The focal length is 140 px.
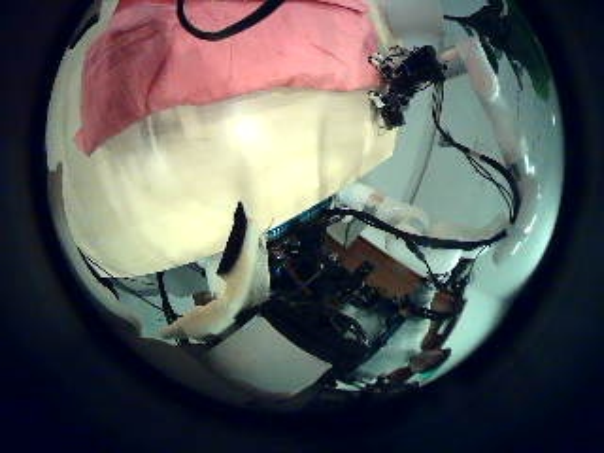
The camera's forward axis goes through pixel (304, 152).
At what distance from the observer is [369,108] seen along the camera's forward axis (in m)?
0.399

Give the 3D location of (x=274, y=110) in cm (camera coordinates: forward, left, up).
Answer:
(22.5, 4.8, 6.9)

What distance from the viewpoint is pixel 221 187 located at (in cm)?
20.7

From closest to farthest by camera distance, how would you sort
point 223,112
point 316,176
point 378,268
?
point 223,112 < point 316,176 < point 378,268

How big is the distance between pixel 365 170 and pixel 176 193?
0.545 m

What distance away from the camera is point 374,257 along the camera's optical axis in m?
1.246

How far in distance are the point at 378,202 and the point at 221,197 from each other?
416 mm

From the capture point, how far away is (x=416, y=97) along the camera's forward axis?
79.9 cm

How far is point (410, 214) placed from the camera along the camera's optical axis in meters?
0.318

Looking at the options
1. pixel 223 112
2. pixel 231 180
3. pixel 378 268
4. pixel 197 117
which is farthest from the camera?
pixel 378 268

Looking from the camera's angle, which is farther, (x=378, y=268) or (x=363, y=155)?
(x=378, y=268)

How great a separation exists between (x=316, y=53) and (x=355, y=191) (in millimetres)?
411

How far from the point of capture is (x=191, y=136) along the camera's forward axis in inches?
6.26

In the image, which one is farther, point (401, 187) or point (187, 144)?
point (401, 187)

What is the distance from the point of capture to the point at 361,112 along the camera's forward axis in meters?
0.379

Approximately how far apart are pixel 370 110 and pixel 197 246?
556 millimetres

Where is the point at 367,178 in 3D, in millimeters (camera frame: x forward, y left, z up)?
(1339, -624, -252)

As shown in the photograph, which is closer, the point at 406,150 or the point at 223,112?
the point at 223,112

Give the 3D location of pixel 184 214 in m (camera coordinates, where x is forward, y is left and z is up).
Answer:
(0.174, 0.194, -0.099)

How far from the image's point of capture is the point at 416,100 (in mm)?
808

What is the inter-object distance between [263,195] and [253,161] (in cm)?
7.5

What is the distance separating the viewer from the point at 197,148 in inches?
6.61

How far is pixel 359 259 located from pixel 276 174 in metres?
1.676
